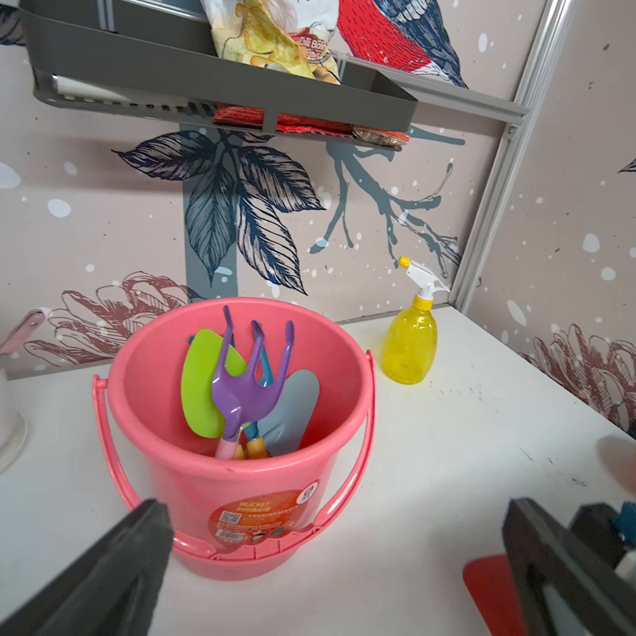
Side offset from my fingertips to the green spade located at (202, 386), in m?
Maybe 0.133 m left.
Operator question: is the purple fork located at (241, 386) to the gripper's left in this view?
yes
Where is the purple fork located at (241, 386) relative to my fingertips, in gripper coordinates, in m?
The hand-frame displacement from the fingertips to the purple fork located at (241, 386) is 0.093 m left, 0.127 m down and 0.213 m forward.
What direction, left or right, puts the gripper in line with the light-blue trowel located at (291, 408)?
The answer is left.
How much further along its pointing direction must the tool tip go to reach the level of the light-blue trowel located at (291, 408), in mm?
The light-blue trowel located at (291, 408) is 244 mm ahead.
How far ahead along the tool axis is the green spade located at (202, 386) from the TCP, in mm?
That'd be 218 mm.
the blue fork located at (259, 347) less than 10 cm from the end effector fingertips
no
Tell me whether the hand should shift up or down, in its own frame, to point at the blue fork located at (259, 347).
In the end effector's frame, pointing straight at the blue fork located at (259, 347) requires the gripper to move down.
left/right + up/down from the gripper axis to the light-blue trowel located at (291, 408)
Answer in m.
To line the gripper up with the light-blue trowel located at (291, 408) in its own frame, it should move 0.052 m left and 0.180 m down.
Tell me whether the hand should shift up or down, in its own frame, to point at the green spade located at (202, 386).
In the gripper's own frame, pointing straight at the green spade located at (202, 386) requires the gripper to move down.
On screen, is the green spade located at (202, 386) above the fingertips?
Yes.
